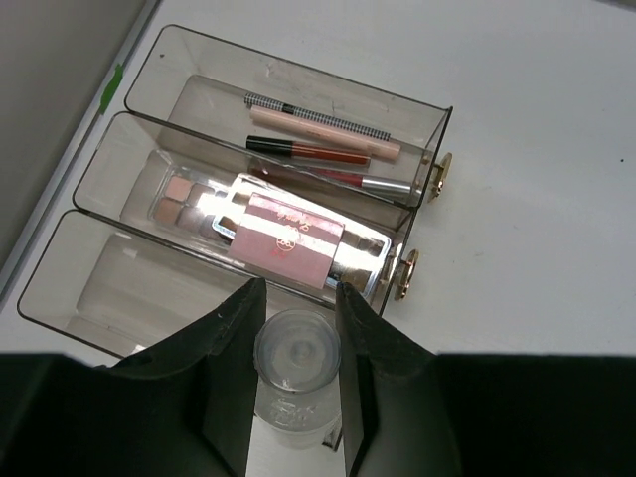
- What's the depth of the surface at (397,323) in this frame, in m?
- 0.300 m
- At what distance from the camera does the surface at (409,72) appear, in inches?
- 13.7 in
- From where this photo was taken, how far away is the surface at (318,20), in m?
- 0.363 m
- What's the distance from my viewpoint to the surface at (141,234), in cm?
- 26.1 cm
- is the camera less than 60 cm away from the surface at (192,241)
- yes
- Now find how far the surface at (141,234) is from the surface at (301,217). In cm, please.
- 11.0 cm
